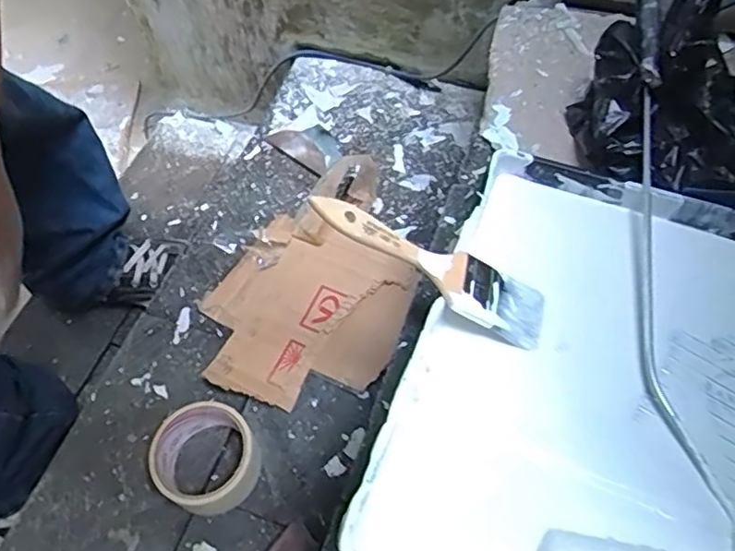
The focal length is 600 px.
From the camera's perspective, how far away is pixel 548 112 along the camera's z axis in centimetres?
58.9

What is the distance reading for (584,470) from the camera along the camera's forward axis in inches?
15.84

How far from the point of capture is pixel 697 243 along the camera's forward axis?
484 millimetres

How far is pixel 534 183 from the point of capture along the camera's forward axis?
1.681 ft

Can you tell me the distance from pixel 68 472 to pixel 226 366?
0.174 metres

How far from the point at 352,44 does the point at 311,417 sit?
0.505m

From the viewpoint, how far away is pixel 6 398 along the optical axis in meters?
0.599

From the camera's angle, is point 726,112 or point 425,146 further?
point 425,146

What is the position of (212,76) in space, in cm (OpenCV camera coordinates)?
(-24.6, -31.7, 94.7)

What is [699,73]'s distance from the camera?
494 millimetres

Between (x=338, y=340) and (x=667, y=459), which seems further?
(x=338, y=340)

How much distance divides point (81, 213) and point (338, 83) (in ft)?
1.234

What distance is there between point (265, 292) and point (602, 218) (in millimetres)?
344

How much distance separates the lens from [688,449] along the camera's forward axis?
15.42 inches

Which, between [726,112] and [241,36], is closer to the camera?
[726,112]

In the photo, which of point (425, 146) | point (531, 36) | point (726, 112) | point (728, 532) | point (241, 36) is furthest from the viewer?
point (241, 36)

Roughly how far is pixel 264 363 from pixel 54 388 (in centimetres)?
27.3

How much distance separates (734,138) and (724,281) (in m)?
0.113

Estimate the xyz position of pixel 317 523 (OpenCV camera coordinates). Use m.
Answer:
(-0.045, 0.221, 0.529)

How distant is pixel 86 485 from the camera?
1.813ft

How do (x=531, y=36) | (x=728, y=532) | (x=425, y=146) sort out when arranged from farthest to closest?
1. (x=425, y=146)
2. (x=531, y=36)
3. (x=728, y=532)

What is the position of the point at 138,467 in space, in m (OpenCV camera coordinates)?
(-0.215, 0.180, 0.558)

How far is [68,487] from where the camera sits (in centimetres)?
55.3
